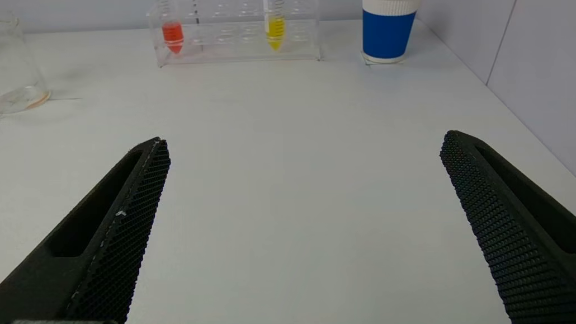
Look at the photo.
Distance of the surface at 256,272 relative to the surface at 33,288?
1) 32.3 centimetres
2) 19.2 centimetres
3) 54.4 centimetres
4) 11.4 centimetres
2
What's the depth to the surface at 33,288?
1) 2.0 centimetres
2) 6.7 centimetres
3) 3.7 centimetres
2
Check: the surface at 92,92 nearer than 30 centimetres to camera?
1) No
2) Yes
1
